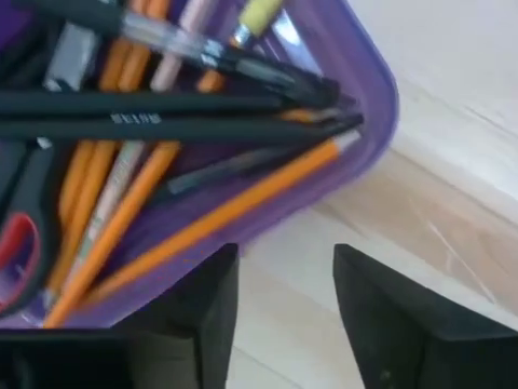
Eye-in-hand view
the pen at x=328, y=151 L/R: Right
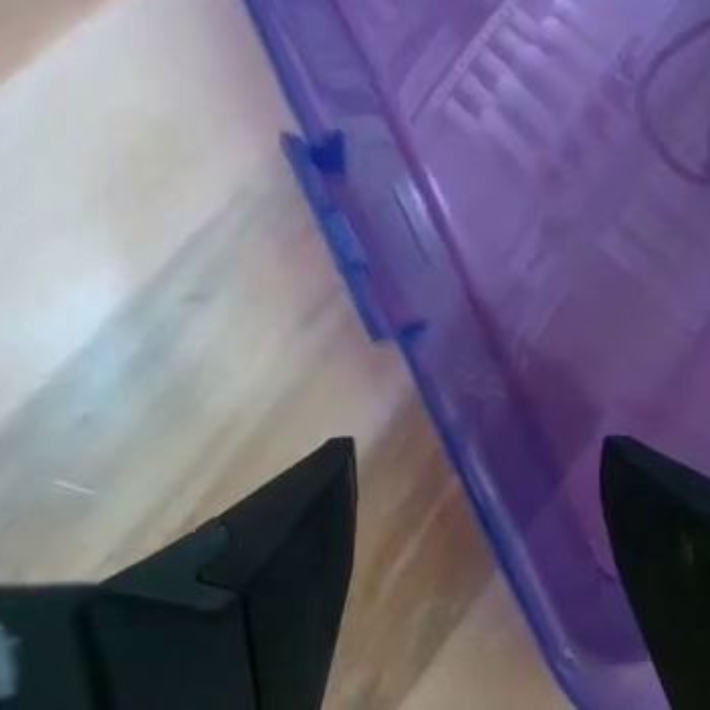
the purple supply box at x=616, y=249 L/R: Right
